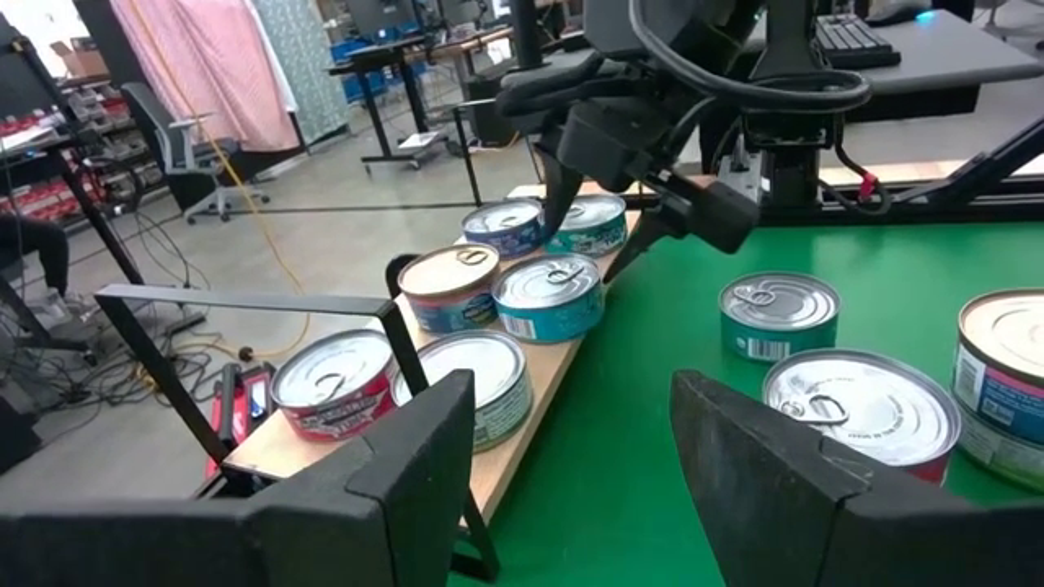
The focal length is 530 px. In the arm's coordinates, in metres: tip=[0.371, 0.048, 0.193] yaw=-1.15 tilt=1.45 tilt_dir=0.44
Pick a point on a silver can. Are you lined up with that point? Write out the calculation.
Silver can: at (486, 353)
Spot straight below the gripper: below the image
Offset right in the image ≈ -0.057 m
Offset up in the image ≈ 0.202 m
Image right, in the arm's axes = (cos(yaw), sin(yaw)) = (cos(-1.15), sin(-1.15)) = (0.408, -0.913)
Image up, in the arm's axes = (-sin(yaw), cos(yaw)) = (0.913, 0.408)
Move = offset right × image right + offset up × image up = -0.057 × (0.408, -0.913) + 0.202 × (0.913, 0.408) = (0.161, 0.134) m
Target = tip + move = (0.371, 0.048) + (0.161, 0.134) = (0.532, 0.182) m
Length of the move = √(0.161² + 0.134²) = 0.209 m
Lined up (within 0.02 m)? 0.209 ≥ 0.02, so no
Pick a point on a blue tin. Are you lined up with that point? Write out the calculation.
Blue tin: at (548, 295)
Spot straight below the gripper: below the image
Offset right in the image ≈ -0.013 m
Offset up in the image ≈ 0.263 m
Image right, in the arm's axes = (cos(yaw), sin(yaw)) = (cos(-1.15), sin(-1.15)) = (0.408, -0.913)
Image up, in the arm's axes = (-sin(yaw), cos(yaw)) = (0.913, 0.408)
Move = offset right × image right + offset up × image up = -0.013 × (0.408, -0.913) + 0.263 × (0.913, 0.408) = (0.235, 0.119) m
Target = tip + move = (0.371, 0.048) + (0.235, 0.119) = (0.606, 0.167) m
Length of the move = √(0.235² + 0.119²) = 0.263 m
Lined up (within 0.02 m)? 0.263 ≥ 0.02, so no
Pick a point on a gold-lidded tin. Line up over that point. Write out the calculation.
Gold-lidded tin: at (447, 278)
Spot straight below the gripper: below the image
Offset right in the image ≈ -0.092 m
Offset up in the image ≈ 0.299 m
Image right, in the arm's axes = (cos(yaw), sin(yaw)) = (cos(-1.15), sin(-1.15)) = (0.408, -0.913)
Image up, in the arm's axes = (-sin(yaw), cos(yaw)) = (0.913, 0.408)
Move = offset right × image right + offset up × image up = -0.092 × (0.408, -0.913) + 0.299 × (0.913, 0.408) = (0.235, 0.206) m
Target = tip + move = (0.371, 0.048) + (0.235, 0.206) = (0.606, 0.254) m
Length of the move = √(0.235² + 0.206²) = 0.313 m
Already lined up (within 0.02 m)? 0.313 ≥ 0.02, so no
